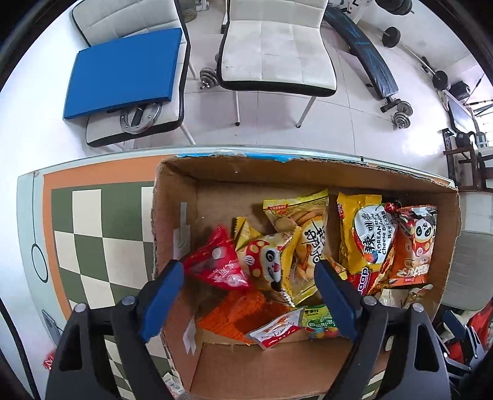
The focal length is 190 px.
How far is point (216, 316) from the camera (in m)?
0.183
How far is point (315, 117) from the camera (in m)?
0.916
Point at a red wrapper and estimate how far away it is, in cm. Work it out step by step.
Pixel: (214, 264)
Edges: (191, 276), (237, 256)
Apparent size = √((237 − 191)² + (276 − 256)²) = 50 px
Physical size ≈ 4.9 cm
Depth = focal length × physical size ÷ apparent size = 190 × 4.9 ÷ 50 = 18.6 cm
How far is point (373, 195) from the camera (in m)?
0.201
